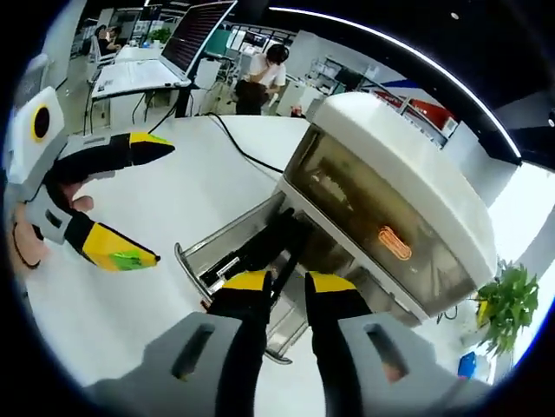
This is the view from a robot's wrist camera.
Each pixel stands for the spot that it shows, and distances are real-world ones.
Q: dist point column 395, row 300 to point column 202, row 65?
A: ~217.2 cm
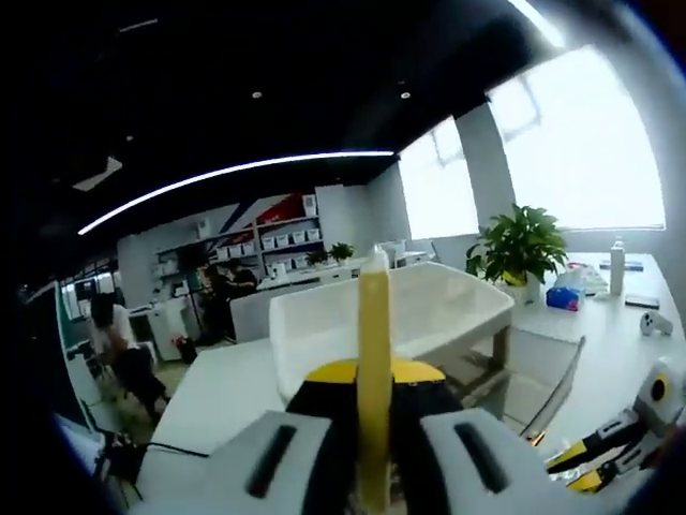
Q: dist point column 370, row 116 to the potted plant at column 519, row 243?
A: ~296.4 cm
